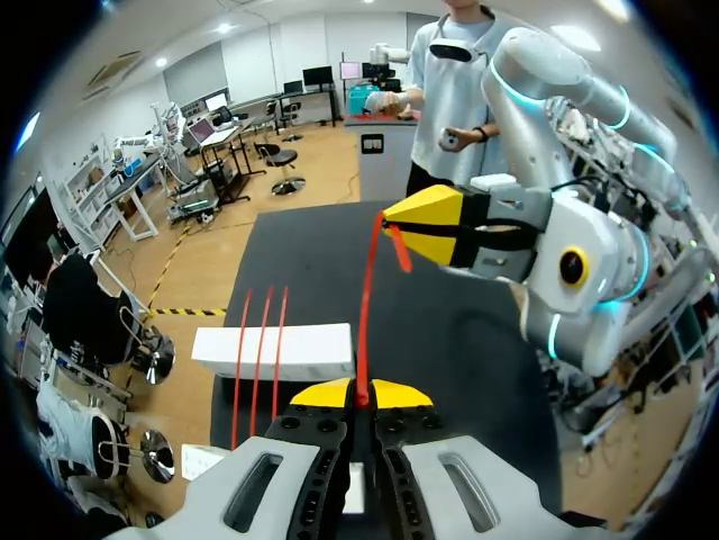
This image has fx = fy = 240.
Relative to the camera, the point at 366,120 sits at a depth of 1.368 meters.
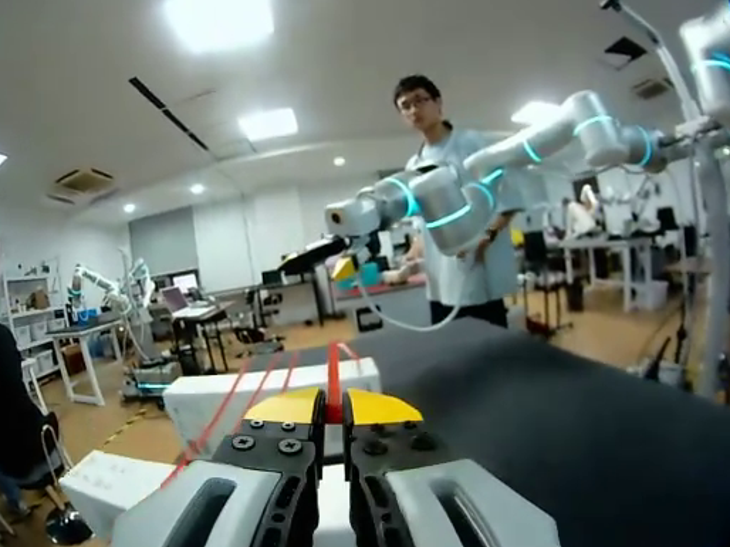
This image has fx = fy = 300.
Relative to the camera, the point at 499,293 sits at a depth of 0.969 meters.
